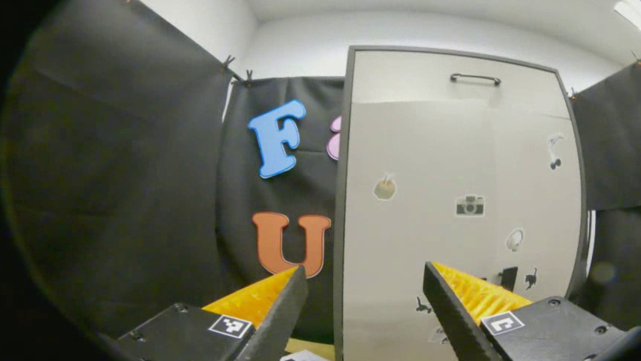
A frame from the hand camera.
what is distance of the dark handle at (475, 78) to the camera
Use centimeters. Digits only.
36.5
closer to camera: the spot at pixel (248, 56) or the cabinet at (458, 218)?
cabinet at (458, 218)
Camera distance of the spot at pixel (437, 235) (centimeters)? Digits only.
34.7
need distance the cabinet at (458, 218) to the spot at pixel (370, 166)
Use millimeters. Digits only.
181
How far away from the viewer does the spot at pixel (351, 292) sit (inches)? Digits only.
14.6
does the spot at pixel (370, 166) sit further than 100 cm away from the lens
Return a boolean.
False
